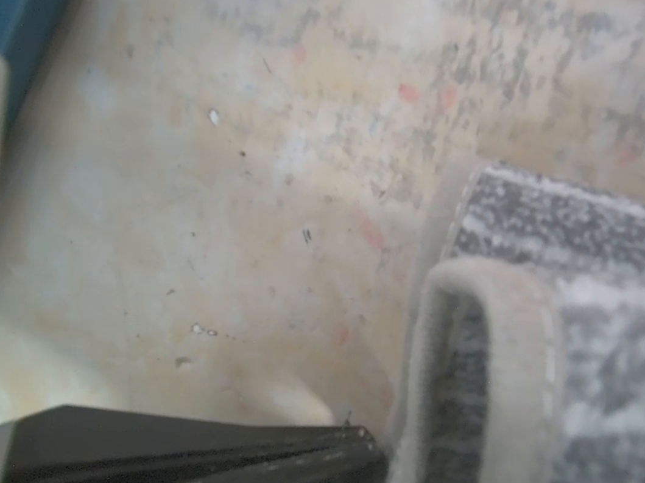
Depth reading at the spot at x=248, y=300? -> Around 13.9 centimeters.
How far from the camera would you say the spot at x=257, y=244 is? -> Around 13.6 centimeters.
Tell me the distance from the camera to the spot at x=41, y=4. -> Around 15.9 centimeters.
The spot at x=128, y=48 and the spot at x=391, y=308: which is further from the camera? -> The spot at x=128, y=48.
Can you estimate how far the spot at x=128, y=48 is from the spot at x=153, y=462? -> Around 12.3 centimeters.
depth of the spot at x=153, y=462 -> Around 8.8 centimeters.
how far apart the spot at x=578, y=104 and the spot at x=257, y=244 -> Around 9.8 centimeters.
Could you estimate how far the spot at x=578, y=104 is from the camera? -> Around 9.0 centimeters.
